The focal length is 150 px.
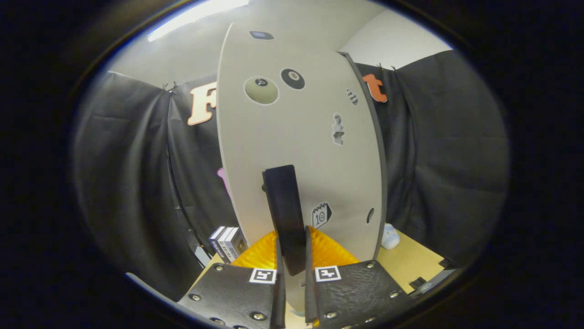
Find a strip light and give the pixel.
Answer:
(196,13)

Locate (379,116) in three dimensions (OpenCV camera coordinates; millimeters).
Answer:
(534, -387, 776)

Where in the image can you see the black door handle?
(285, 214)

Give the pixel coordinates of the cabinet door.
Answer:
[292,137]

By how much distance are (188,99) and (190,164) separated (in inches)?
18.51

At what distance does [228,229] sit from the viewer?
613mm

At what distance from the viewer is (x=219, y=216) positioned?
0.768 meters

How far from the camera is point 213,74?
0.643 m

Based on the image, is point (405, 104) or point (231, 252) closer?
point (231, 252)

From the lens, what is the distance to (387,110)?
773mm

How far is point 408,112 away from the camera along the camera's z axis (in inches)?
30.32

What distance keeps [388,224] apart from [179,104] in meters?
1.423

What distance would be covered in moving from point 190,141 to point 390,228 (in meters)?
1.190

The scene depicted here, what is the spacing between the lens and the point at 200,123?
27.35 inches

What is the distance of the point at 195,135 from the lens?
27.62 inches

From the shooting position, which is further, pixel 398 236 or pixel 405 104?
pixel 405 104

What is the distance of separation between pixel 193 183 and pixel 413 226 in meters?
1.577

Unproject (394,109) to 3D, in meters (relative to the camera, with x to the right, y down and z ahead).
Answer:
(0.678, -0.476, 0.772)

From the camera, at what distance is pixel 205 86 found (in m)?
0.648

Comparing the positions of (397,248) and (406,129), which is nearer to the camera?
(397,248)
